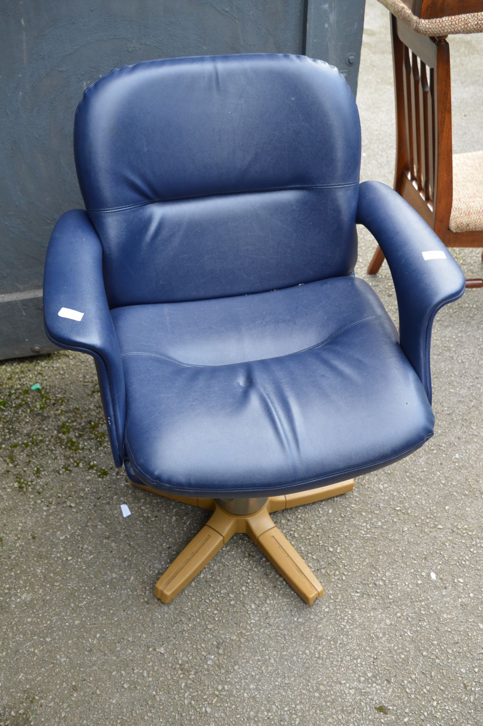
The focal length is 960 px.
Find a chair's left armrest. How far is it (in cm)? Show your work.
Position in the image: (85, 311)
Opposite edges: (61, 217), (120, 464)
Apparent span = √((120 - 61)² + (464 - 217)²) = 254 px
Physical span ≈ 40.3 cm
Depth = focal length × physical span / apparent span = 960 × 40.3 / 254 = 152.3 cm
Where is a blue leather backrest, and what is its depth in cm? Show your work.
Position in the image: (220, 174)
Opposite edges: (81, 187), (359, 161)
Apparent span = √((359 - 81)² + (187 - 161)²) = 279 px
Physical span ≈ 50.9 cm
Depth = focal length × physical span / apparent span = 960 × 50.9 / 279 = 175.1 cm
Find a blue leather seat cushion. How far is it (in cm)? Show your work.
Position in the image: (268, 390)
Opposite edges: (126, 397), (420, 384)
Apparent span = √((420 - 126)² + (397 - 384)²) = 294 px
Physical span ≈ 48.4 cm
Depth = focal length × physical span / apparent span = 960 × 48.4 / 294 = 158.0 cm
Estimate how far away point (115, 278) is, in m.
1.77
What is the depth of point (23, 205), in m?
2.03
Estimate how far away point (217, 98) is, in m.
1.71
